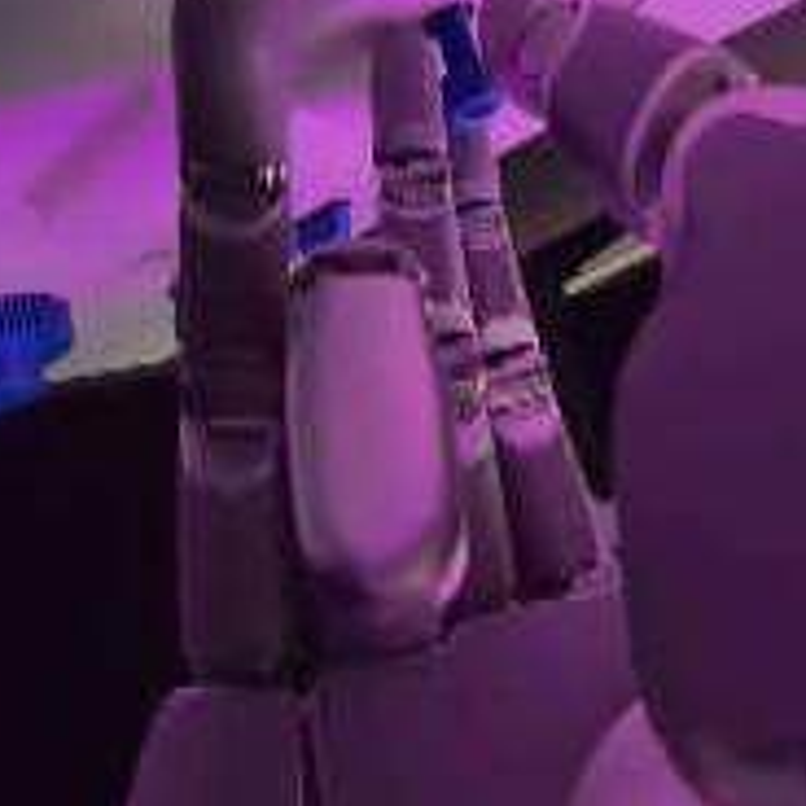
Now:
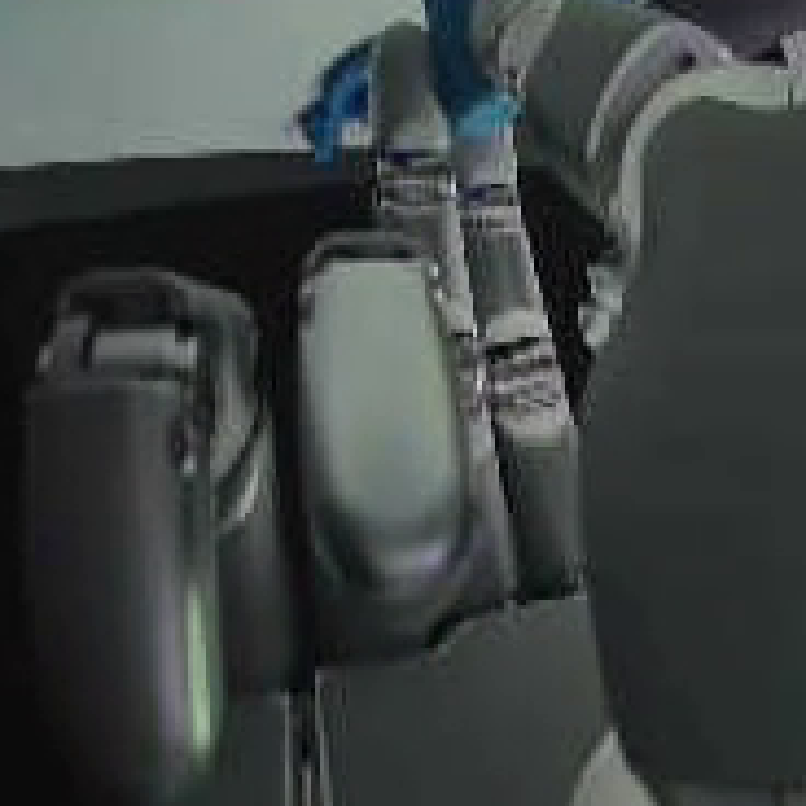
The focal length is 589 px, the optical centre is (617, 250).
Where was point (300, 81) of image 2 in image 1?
out of view
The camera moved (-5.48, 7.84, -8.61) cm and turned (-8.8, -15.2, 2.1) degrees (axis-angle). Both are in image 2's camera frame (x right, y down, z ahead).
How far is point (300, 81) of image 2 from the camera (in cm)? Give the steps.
Match in image 1: out of view, so can't triangulate
Depth by eye: about 24.3 cm
